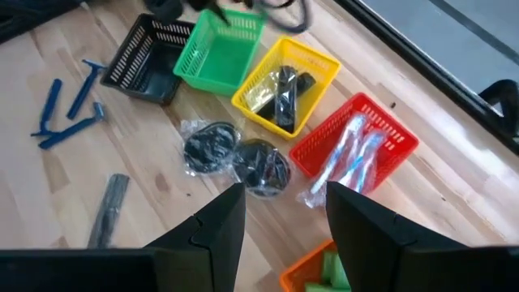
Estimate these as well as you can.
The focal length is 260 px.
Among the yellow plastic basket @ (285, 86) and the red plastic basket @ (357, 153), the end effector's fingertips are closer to the red plastic basket.
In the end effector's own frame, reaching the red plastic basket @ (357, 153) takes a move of 11.7 cm right, 8.0 cm down and 23.9 cm forward.
